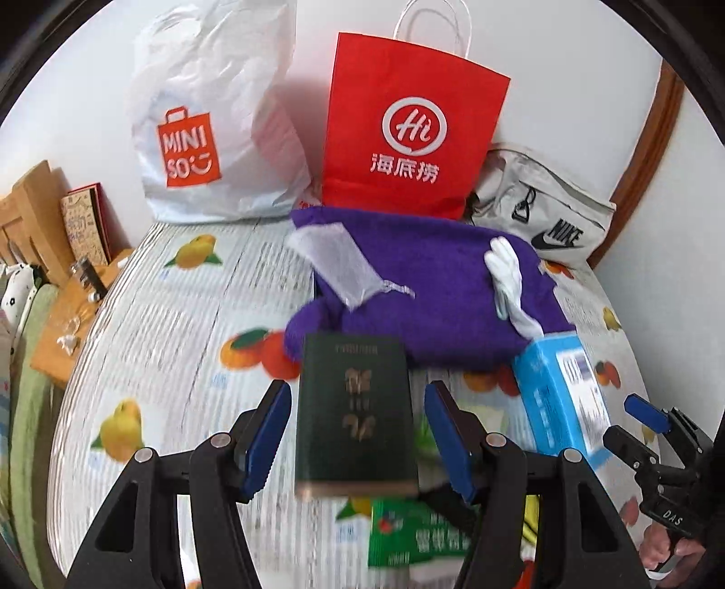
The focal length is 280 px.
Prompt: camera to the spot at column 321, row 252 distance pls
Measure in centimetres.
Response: Approx. 28.5 cm

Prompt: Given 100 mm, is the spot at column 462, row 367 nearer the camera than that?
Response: No

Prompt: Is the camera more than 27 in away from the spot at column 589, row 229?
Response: No

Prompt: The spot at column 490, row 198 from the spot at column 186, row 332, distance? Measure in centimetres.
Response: Approx. 47.8 cm

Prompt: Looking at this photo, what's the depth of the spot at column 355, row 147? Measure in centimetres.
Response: Approx. 33.1 cm

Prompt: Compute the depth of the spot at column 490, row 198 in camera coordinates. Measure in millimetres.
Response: Approx. 401 mm

